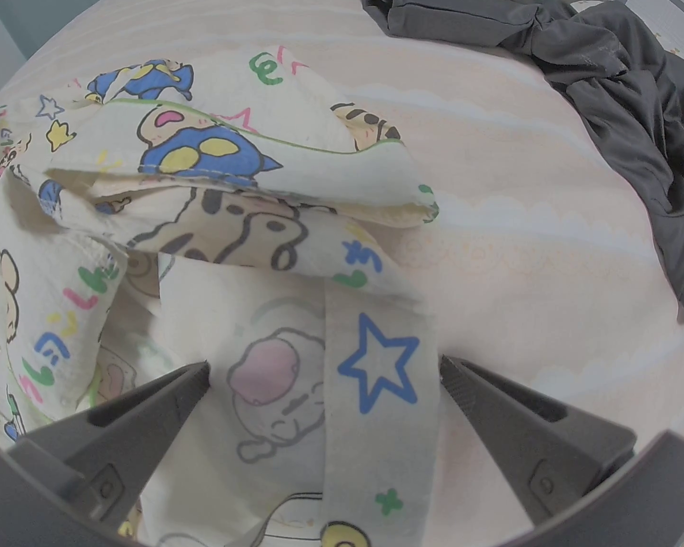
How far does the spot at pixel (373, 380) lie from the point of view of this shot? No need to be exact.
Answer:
Maybe 7 cm.
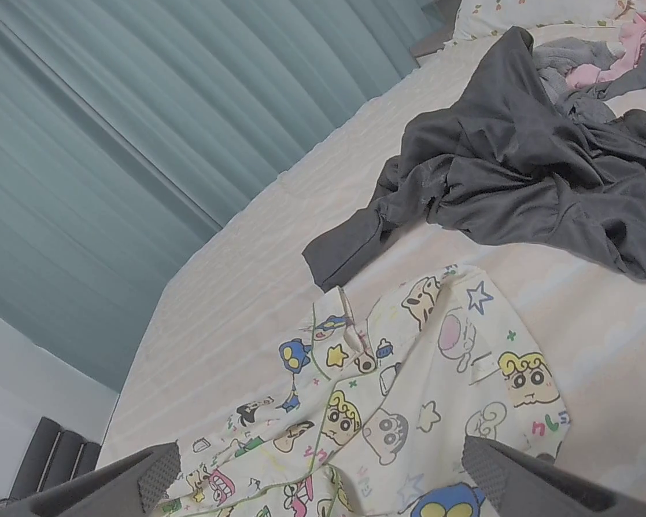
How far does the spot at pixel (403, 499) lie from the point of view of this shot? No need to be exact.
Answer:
Maybe 16 cm.
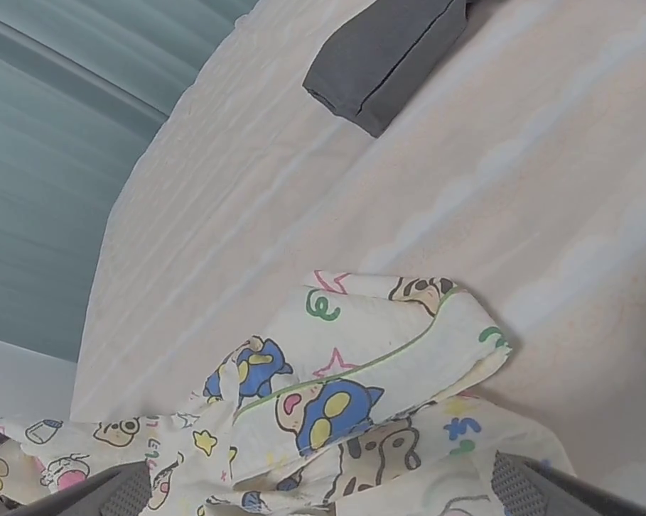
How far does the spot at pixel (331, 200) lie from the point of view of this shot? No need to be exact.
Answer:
Maybe 26 cm.
